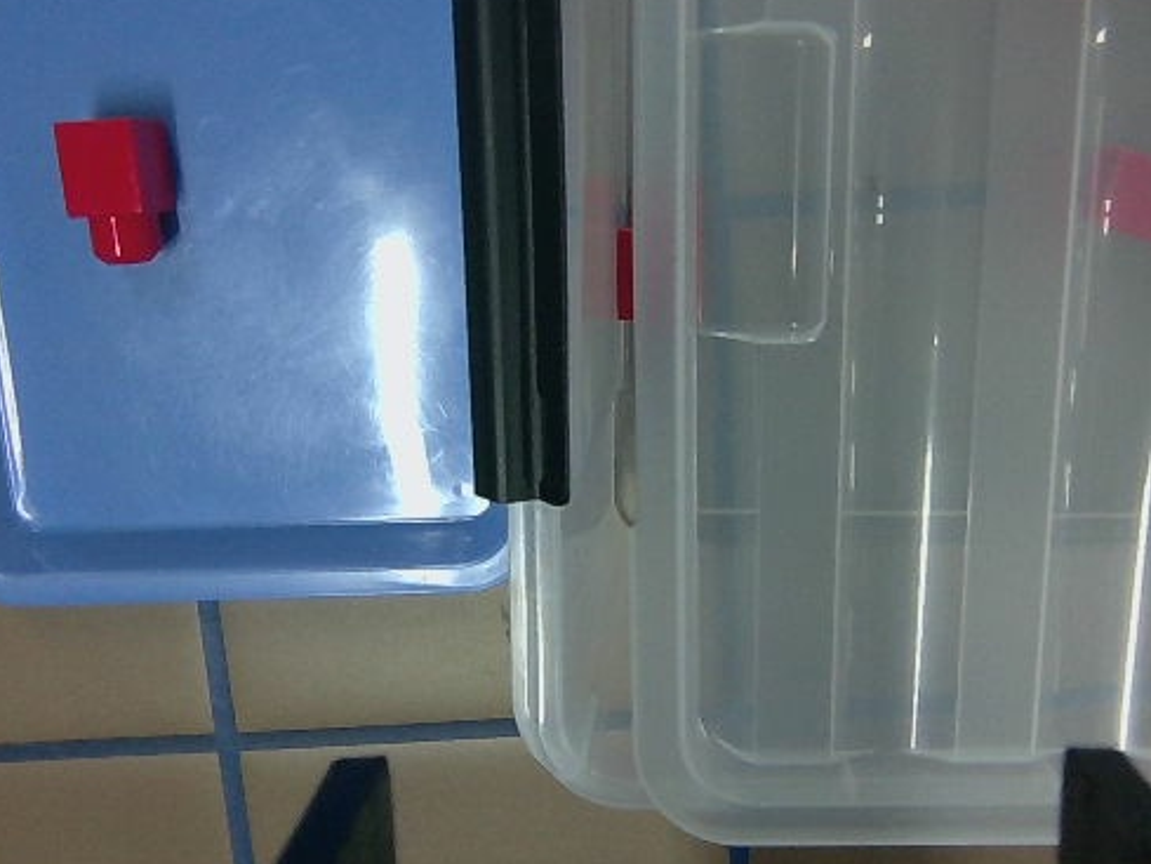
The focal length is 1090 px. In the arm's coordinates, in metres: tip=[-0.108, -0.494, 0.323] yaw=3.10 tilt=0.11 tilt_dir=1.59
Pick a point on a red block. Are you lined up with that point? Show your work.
Red block: pixel (114, 161)
Going straight down, the gripper lands at: (658, 356)
Error right in the picture ≈ -0.216 m
Error up in the picture ≈ 0.086 m
Picture right, in the arm's axes = (cos(yaw), sin(yaw)) = (cos(3.10), sin(3.10)) = (-0.999, 0.042)
Picture up, in the arm's axes = (-sin(yaw), cos(yaw)) = (-0.042, -0.999)
Move = error right × picture right + error up × picture up = -0.216 × (-0.999, 0.042) + 0.086 × (-0.042, -0.999) = (0.212, -0.095) m
Goal = tip + move = (-0.108, -0.494) + (0.212, -0.095) = (0.104, -0.589) m
Distance to move = √(0.212² + (-0.095)²) = 0.232 m
Lined up (within 0.02 m)? 0.232 ≥ 0.02, so no
